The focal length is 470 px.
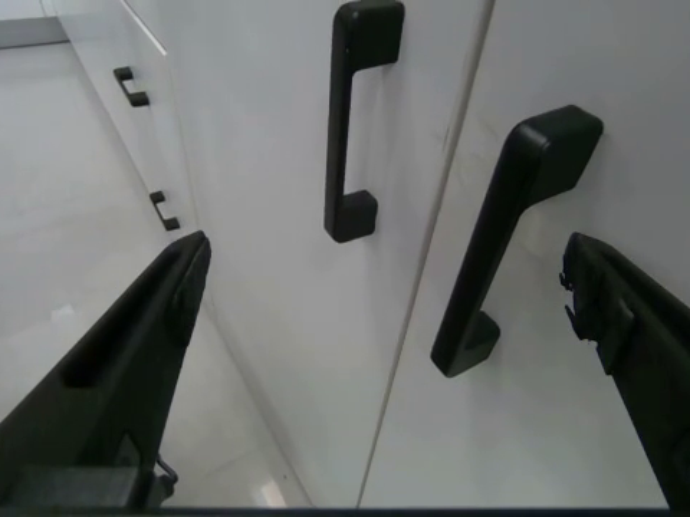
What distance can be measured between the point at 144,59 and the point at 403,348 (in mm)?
520

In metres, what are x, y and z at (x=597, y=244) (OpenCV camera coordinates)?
(0.060, -0.003, 0.110)

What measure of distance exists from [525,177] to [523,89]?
3.5 cm

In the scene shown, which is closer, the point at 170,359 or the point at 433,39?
the point at 170,359

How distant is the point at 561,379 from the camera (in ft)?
0.463

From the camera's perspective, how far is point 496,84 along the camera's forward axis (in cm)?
12.4

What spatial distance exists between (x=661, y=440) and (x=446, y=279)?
97 millimetres

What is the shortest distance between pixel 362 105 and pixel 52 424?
0.491 ft

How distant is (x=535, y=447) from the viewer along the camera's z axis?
16.2cm

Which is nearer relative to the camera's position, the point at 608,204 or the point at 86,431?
the point at 86,431

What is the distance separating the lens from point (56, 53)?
1571 millimetres

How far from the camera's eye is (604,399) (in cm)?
13.0

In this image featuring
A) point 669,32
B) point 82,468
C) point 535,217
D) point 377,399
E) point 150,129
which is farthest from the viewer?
point 150,129

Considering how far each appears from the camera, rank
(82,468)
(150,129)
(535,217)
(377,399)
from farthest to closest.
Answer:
(150,129), (377,399), (535,217), (82,468)

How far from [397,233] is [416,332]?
46 millimetres

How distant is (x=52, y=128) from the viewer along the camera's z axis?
50.89 inches

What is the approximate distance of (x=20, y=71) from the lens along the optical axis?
4.920ft

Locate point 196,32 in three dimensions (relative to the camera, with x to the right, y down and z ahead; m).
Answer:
(-0.114, -0.173, 0.357)

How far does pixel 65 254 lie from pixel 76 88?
71.2 cm

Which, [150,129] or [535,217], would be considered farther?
[150,129]

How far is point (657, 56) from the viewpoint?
0.090 meters

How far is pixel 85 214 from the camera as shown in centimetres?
107.3

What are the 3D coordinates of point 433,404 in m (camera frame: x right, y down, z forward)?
(0.041, 0.068, 0.216)
